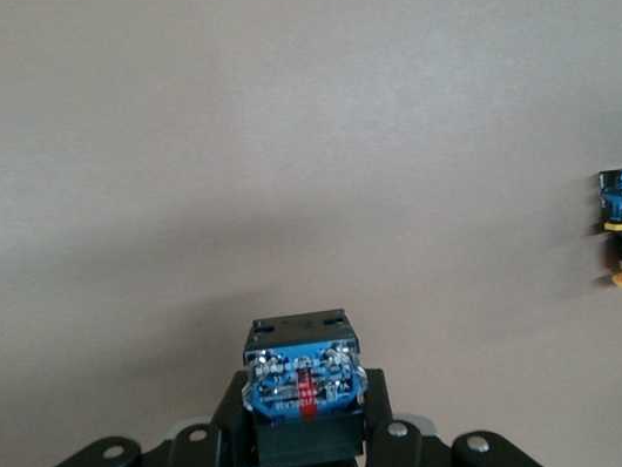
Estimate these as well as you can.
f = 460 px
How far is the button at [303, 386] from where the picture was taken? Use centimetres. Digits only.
13.7
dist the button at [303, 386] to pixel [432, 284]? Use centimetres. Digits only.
18.1
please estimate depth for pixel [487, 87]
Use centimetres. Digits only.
27.7
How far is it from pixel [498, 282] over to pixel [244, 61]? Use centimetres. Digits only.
21.6
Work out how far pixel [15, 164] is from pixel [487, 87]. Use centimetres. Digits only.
29.5
